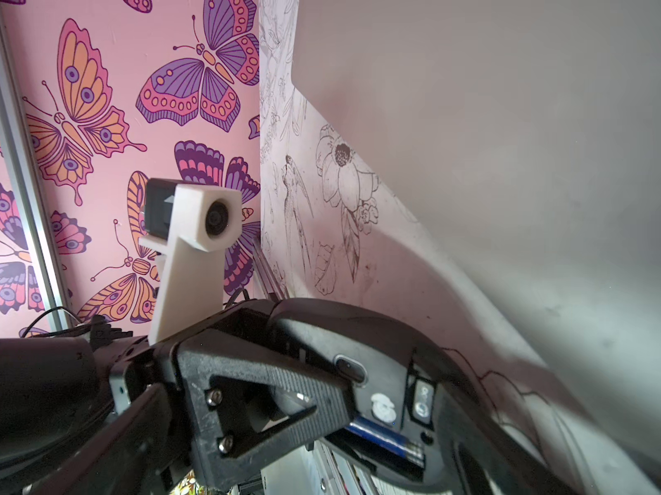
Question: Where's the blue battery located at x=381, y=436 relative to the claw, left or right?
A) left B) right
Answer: B

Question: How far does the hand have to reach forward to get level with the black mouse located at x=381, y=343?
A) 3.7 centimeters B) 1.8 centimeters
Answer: B

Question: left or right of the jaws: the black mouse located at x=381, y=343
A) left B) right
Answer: B

